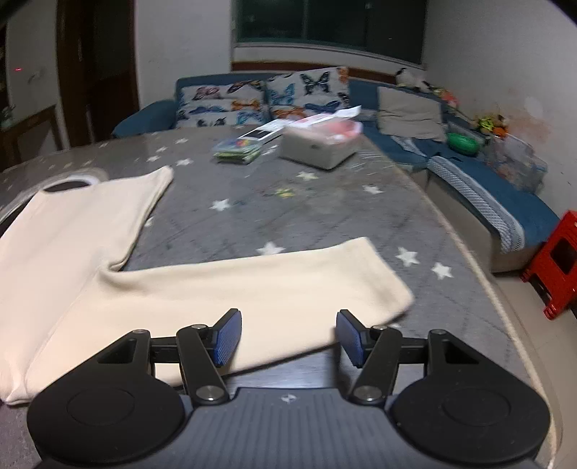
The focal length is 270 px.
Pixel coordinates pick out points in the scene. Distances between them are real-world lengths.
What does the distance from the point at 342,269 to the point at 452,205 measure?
1429mm

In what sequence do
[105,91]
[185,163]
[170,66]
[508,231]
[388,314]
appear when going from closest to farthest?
[388,314], [185,163], [508,231], [170,66], [105,91]

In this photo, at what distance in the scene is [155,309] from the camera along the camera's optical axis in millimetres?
169

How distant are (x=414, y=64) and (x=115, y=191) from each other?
3269 mm

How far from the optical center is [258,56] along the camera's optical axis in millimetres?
1970

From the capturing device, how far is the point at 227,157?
0.375 metres

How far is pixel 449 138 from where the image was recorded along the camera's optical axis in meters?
1.634

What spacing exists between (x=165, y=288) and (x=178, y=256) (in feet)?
0.146

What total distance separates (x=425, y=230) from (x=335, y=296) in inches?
6.06

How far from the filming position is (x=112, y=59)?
1582 mm

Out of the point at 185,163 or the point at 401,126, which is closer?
the point at 185,163

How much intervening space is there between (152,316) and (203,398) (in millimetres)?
136

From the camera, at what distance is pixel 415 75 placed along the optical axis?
1820 mm

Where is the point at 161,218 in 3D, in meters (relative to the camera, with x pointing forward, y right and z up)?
(0.264, -0.137, 0.034)

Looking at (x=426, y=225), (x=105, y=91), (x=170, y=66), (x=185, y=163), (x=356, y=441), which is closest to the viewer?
(x=356, y=441)

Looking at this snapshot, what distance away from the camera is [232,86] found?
1.626 meters

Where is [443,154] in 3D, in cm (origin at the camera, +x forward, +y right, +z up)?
(148.9, 103.3, 63.4)

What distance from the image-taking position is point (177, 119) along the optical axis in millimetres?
1557

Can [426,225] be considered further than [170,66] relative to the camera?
No

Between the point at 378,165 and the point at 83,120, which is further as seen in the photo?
the point at 83,120

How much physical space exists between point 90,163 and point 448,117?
2.526 metres

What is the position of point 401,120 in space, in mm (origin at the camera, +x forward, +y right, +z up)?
(1781, 879, 1005)

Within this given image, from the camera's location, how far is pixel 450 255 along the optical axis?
0.240m
